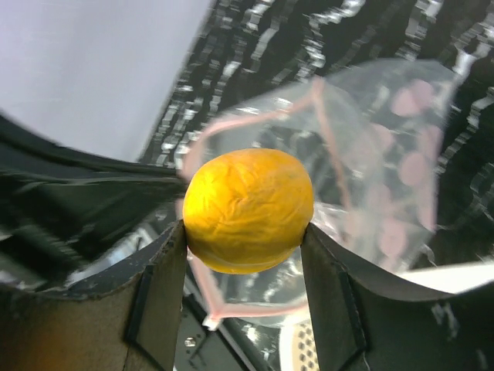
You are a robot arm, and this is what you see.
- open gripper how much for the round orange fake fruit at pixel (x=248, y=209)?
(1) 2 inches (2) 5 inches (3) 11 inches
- (1) 2 inches
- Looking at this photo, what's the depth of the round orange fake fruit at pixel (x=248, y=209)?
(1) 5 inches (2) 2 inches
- (1) 5 inches
